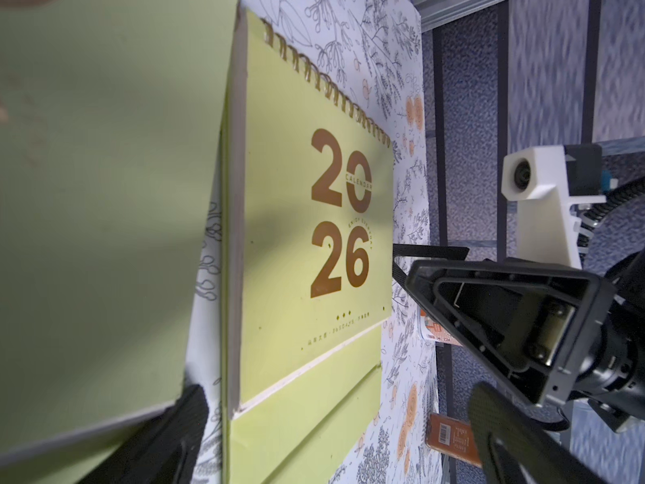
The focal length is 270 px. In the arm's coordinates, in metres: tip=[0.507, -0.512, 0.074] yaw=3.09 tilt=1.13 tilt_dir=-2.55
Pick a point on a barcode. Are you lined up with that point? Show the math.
Barcode: at (444, 434)
Where the gripper would land, going straight down: (271, 377)
Offset right in the image: about 0.345 m
Offset up in the image: about -0.176 m
Image right, in the arm's axes = (cos(yaw), sin(yaw)) = (cos(3.09), sin(3.09)) = (-0.999, 0.052)
Image up, in the arm's axes = (-sin(yaw), cos(yaw)) = (-0.052, -0.999)
Move = offset right * image right + offset up * image up = 0.345 * (-0.999, 0.052) + (-0.176) * (-0.052, -0.999) = (-0.336, 0.194) m
Target = tip + move = (0.507, -0.512) + (-0.336, 0.194) = (0.171, -0.318) m
Distance to move = sqrt((-0.336)^2 + 0.194^2) = 0.388 m
Lined up (within 0.02 m)? 0.388 >= 0.02, so no
